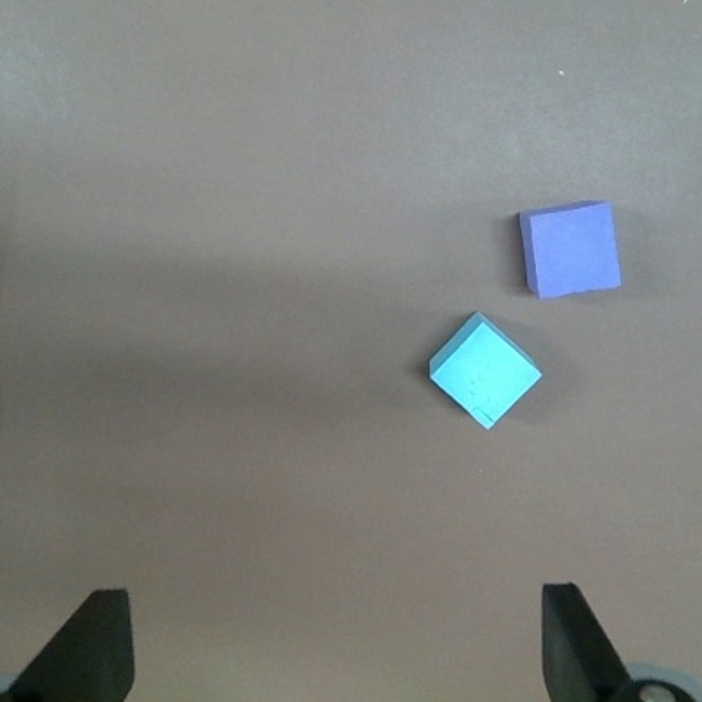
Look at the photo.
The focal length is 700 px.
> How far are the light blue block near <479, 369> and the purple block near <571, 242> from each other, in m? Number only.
0.114
